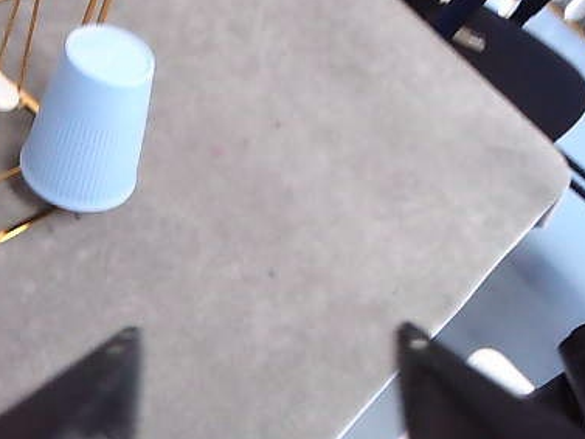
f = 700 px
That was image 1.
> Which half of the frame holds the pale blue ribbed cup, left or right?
Left
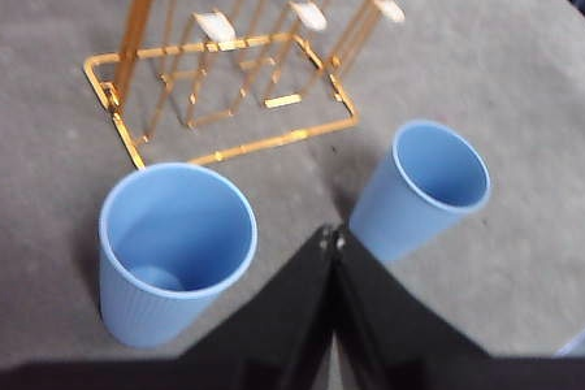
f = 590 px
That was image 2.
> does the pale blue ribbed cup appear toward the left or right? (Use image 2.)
Left
